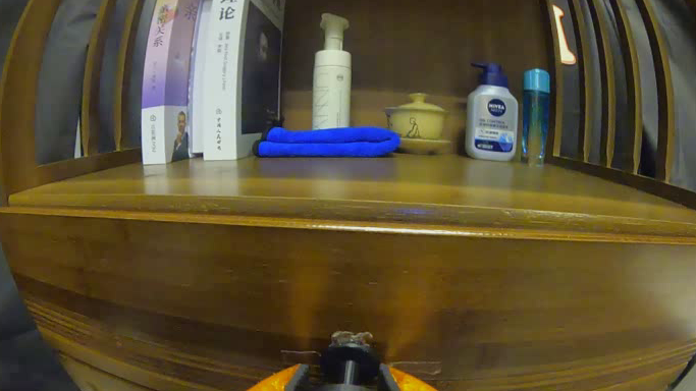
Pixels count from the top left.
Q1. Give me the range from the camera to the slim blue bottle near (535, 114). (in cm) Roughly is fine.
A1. Around 36 cm.

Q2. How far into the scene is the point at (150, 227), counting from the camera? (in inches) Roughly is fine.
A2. Estimated at 5 in.

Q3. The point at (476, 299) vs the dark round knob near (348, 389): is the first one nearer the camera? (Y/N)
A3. N

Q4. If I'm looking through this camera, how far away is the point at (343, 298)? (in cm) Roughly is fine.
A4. The point at (343, 298) sits about 13 cm away.

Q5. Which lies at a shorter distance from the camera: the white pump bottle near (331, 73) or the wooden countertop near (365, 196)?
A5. I'd say the wooden countertop.

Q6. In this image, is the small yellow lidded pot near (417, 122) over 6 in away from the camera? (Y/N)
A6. Y

